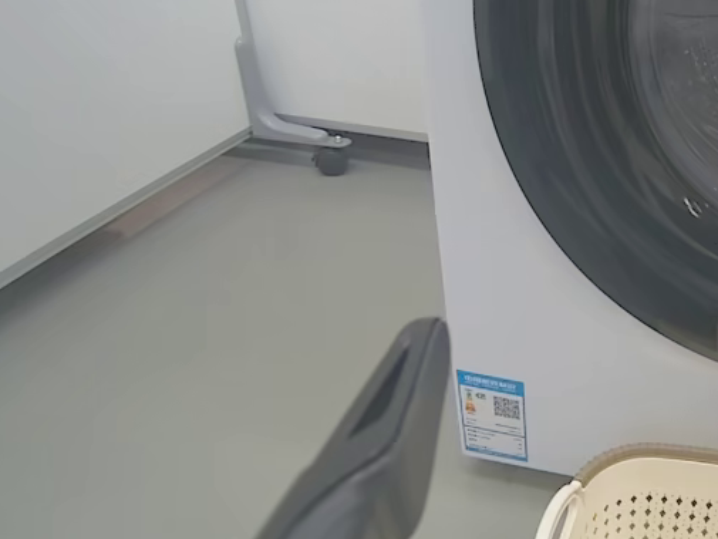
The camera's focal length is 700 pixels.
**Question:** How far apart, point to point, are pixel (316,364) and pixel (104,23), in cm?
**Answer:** Approximately 52.8 centimetres

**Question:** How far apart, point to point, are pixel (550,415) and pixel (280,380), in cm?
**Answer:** Approximately 25.5 centimetres

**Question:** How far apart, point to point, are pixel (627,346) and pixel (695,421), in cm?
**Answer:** Approximately 9.5 centimetres

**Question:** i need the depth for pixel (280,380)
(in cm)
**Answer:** Approximately 69.9 centimetres

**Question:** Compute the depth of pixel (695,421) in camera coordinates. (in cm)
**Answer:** Approximately 54.6 centimetres

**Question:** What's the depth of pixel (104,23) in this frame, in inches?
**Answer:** Approximately 37.4 inches

